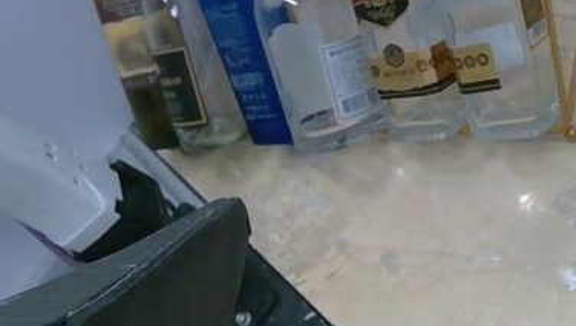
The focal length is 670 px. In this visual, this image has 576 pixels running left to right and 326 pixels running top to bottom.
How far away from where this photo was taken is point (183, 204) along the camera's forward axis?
76.8cm

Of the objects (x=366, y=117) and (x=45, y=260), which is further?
(x=45, y=260)

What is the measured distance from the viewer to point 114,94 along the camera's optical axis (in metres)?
0.88

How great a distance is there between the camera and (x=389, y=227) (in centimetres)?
57.0

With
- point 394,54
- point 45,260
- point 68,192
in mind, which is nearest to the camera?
point 394,54

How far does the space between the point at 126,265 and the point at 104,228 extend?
0.47m

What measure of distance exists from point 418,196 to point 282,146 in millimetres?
195

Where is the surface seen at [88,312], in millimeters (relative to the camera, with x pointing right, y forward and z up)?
(-25, 95, -20)

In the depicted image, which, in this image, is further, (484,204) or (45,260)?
(45,260)

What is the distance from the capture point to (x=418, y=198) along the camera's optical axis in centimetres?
56.1

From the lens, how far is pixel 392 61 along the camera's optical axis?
1.696 feet

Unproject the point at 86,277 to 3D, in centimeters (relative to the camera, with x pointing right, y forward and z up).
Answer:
(-2.9, 10.8, -1.7)

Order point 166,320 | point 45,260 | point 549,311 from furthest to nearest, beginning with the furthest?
1. point 45,260
2. point 549,311
3. point 166,320

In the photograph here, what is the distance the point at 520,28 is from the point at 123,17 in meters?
0.44

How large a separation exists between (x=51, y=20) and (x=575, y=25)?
579mm

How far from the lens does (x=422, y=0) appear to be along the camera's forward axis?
0.48m

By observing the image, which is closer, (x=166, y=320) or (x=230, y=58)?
(x=166, y=320)

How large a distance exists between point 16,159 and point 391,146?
0.30 meters

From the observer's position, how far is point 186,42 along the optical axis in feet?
2.26

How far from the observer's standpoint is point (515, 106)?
46.3cm

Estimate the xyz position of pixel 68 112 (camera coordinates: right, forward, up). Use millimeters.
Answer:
(-255, 862, 62)

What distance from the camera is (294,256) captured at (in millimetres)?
633

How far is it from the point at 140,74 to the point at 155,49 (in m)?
0.05
